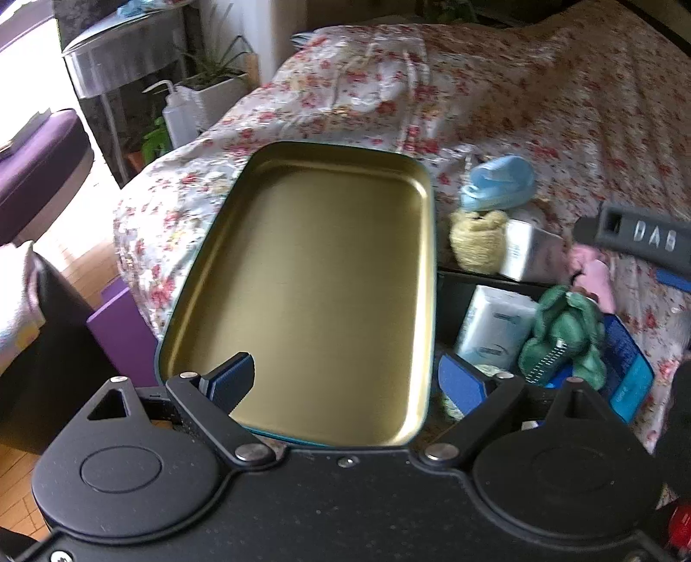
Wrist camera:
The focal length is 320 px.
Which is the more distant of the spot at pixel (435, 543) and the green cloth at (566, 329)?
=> green cloth at (566, 329)
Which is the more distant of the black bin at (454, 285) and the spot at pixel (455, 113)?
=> spot at pixel (455, 113)
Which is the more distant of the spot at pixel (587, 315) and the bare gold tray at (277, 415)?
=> bare gold tray at (277, 415)
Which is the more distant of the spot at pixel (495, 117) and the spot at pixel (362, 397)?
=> spot at pixel (495, 117)
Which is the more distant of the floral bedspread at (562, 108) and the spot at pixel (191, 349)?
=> floral bedspread at (562, 108)
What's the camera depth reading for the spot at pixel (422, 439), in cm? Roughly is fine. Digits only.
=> 22
